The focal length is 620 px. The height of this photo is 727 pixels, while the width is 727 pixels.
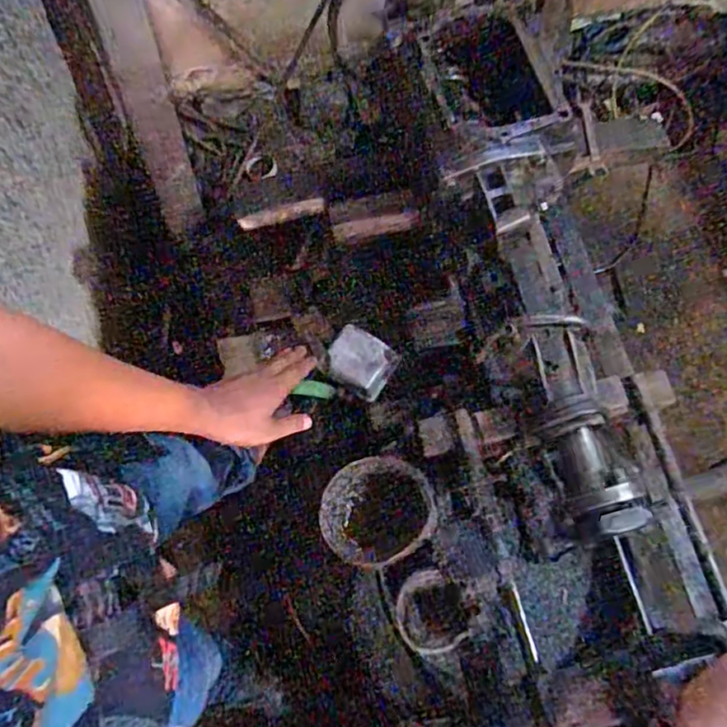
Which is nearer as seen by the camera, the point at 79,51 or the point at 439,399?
the point at 439,399

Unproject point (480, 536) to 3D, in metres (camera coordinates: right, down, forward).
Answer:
(0.124, 0.184, 0.661)

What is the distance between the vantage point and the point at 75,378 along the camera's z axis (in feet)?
1.447

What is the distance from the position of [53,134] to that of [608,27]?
1461 millimetres

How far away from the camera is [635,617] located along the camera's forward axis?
1.930 feet

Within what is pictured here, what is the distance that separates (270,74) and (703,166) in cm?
117.8

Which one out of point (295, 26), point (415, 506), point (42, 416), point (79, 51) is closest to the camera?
point (42, 416)

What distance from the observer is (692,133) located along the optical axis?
166.5 cm

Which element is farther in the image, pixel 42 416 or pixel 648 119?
pixel 648 119

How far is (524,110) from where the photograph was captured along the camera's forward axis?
0.718m

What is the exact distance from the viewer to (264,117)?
166.8cm

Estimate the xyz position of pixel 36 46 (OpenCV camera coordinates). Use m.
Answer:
(-0.640, -0.621, 1.216)

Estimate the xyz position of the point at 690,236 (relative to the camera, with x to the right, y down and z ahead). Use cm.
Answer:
(86.2, -33.6, 163.9)

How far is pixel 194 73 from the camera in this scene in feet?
5.454

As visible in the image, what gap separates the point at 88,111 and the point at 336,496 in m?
1.191

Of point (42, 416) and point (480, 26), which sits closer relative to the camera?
point (42, 416)

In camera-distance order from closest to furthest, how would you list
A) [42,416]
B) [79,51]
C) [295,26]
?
[42,416] < [79,51] < [295,26]

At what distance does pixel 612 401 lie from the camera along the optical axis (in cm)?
71.2

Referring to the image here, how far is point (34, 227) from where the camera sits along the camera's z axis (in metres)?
1.105

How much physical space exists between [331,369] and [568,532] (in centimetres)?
32.4

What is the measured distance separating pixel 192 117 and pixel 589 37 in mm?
1118

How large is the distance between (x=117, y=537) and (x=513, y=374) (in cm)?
42.9

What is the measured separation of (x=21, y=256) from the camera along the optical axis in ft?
3.430
